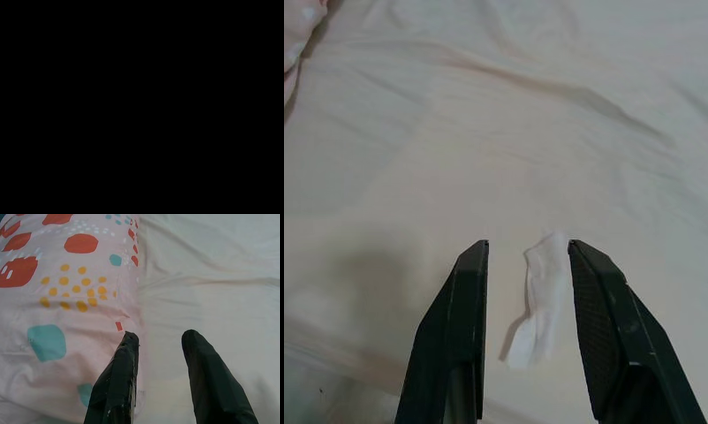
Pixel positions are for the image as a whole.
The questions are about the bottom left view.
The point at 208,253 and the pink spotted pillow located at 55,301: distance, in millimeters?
430 millimeters.

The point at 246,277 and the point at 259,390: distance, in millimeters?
272 millimeters.

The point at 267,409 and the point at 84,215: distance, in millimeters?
495 millimeters.

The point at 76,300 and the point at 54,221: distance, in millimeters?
217 millimeters.

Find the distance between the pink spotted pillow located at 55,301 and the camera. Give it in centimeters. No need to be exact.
29 centimeters.

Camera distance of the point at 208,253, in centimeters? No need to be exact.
56 centimeters.

